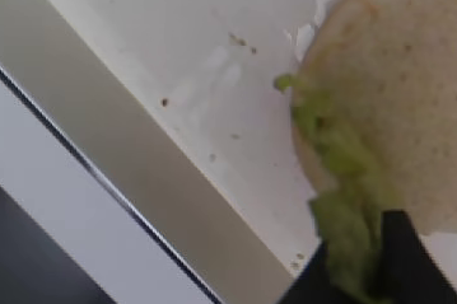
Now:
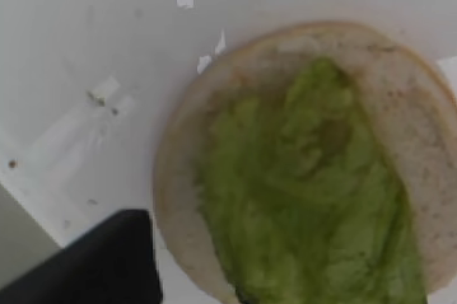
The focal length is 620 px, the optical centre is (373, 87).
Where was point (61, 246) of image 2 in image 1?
[207, 178]
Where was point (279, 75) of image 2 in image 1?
[407, 7]
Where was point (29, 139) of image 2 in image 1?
[179, 78]
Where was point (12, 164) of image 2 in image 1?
[164, 102]
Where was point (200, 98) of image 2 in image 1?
[333, 32]
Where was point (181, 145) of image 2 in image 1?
[316, 77]
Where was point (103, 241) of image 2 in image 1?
on the gripper
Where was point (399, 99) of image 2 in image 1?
out of view
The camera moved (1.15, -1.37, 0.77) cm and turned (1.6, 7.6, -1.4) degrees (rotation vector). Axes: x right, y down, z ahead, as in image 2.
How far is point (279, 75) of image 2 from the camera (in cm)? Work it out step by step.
In image 1: (407, 7)
Lens distortion: small
Corrected for the turn = (407, 7) rotated by (-1.6, -7.6, 1.4) degrees = (326, 24)
Shift in y = 24 − 75 = -51 px
Pixels from centre = 24 − 87 = -63 px
Depth = (focal length × move down − pixels from centre × move ahead) / shift = (620 × (-1.37) − (-63) × 0.77) / (-51) = (-849.4 − (-48.51)) / (-51) = -800.89 / (-51) = 15.7 cm
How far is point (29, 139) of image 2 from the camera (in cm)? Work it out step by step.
In image 1: (179, 78)
Lens distortion: small
Corrected for the turn = (179, 78) rotated by (-1.6, -7.6, 1.4) degrees = (84, 89)
Shift in x = 84 − 29 = 55 px
Pixels from centre = 84 − 373 = -289 px
Depth = (focal length × move right − pixels from centre × move ahead) / shift = (620 × 1.15 − (-289) × 0.77) / 55 = (713 − (-222.53)) / 55 = 935.53 / 55 = 17.0 cm
